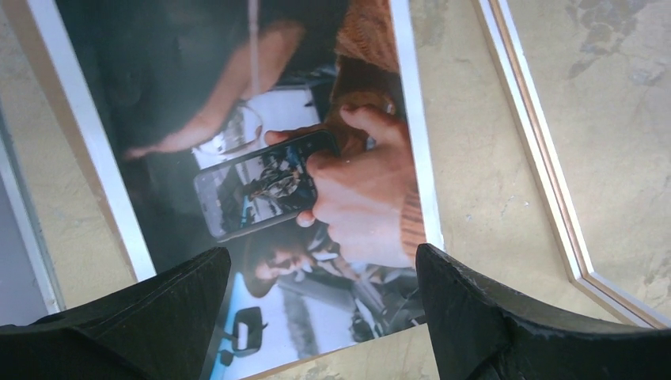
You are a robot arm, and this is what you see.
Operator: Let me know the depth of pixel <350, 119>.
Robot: Roughly 12.6 inches.
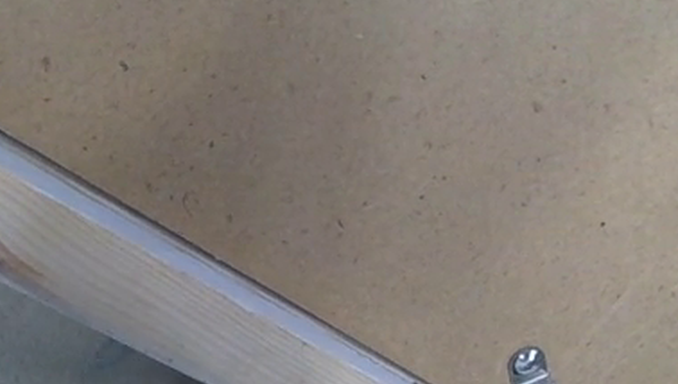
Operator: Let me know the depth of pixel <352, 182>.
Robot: Roughly 5.3 inches.
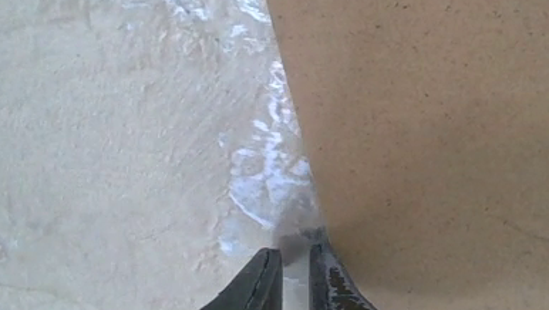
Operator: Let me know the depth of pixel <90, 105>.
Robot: Roughly 6.0 inches.
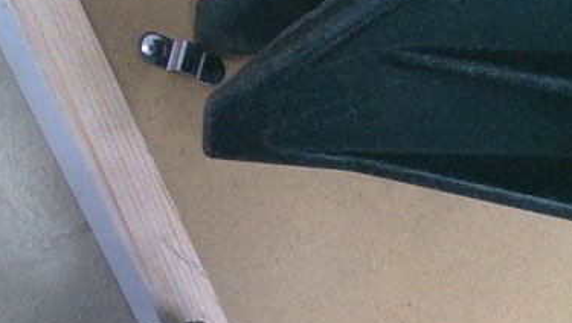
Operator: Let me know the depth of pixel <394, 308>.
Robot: Roughly 7.8 inches.
